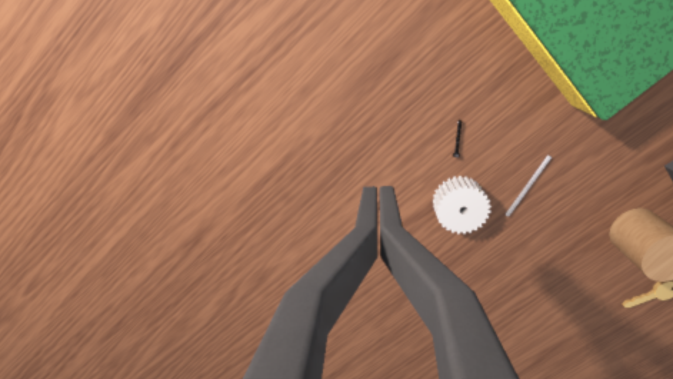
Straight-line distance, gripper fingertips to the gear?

0.123 metres in a straight line.

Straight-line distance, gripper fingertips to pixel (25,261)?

0.313 metres in a straight line.

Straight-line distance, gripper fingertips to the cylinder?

0.217 metres in a straight line.

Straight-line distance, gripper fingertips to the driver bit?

0.162 metres in a straight line.

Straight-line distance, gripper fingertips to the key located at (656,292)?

0.294 metres in a straight line.

